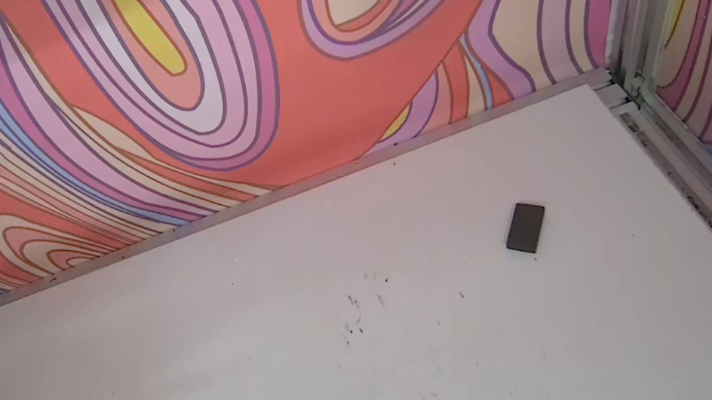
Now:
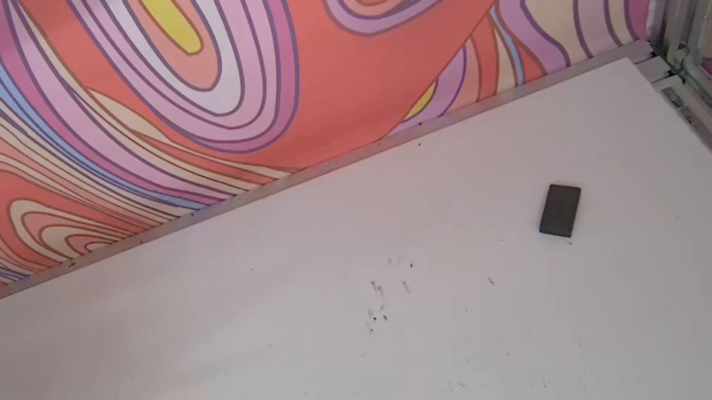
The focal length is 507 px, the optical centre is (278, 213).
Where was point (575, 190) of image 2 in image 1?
[539, 209]
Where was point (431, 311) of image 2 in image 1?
[405, 324]
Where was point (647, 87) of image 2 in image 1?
[605, 112]
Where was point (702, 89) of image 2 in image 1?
[656, 114]
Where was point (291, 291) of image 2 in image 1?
[271, 305]
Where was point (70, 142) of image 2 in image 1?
[54, 159]
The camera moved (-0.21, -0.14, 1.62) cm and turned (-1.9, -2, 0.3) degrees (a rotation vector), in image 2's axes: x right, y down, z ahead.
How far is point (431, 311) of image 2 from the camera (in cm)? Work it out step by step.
In image 1: (405, 324)
Lens distortion: small
Corrected for the turn = (405, 324) rotated by (1.9, 2, -0.3) degrees = (424, 307)
Parallax in x = 424 − 431 = -7 px, too small to triangulate
Estimated depth ≈ 45.2 cm
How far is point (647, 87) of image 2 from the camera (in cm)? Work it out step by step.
In image 1: (605, 112)
Lens distortion: small, but non-square pixels can throw off triangulation
Estimated depth ≈ 48.3 cm
